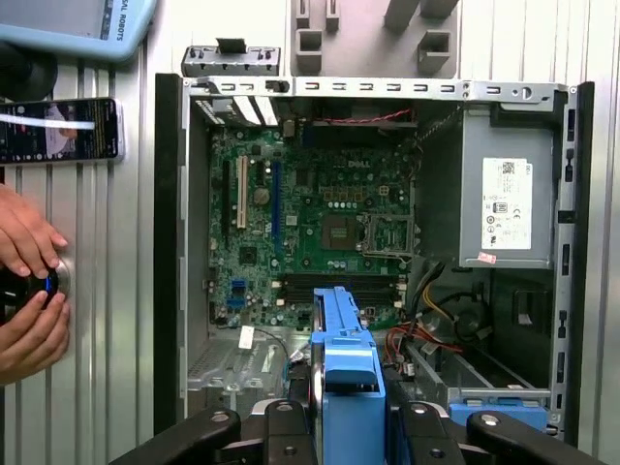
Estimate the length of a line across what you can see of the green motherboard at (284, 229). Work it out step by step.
Physical size ≈ 24.5 cm
Endpoints: (210, 228), (414, 231)
Apparent size = sqrt((414 - 210)^2 + (231 - 228)^2) = 204 px
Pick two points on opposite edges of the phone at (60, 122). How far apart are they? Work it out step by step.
Physical size ≈ 7.6 cm
Endpoints: (60, 100), (62, 161)
Apparent size = sqrt((62 - 60)^2 + (161 - 100)^2) = 61 px
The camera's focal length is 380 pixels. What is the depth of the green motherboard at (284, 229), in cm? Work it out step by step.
Depth = focal length * physical size / apparent size = 380 * 24.5 / 204 = 45.6 cm
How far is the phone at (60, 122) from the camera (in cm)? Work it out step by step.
Depth = focal length * physical size / apparent size = 380 * 7.6 / 61 = 47.3 cm
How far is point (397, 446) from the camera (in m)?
0.108
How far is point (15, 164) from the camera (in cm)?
48.0
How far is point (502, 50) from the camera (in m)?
0.480
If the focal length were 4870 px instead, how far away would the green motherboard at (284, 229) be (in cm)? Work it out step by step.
Depth = focal length * physical size / apparent size = 4870 * 24.5 / 204 = 584.9 cm
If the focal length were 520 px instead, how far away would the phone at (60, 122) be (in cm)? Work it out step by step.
Depth = focal length * physical size / apparent size = 520 * 7.6 / 61 = 64.8 cm
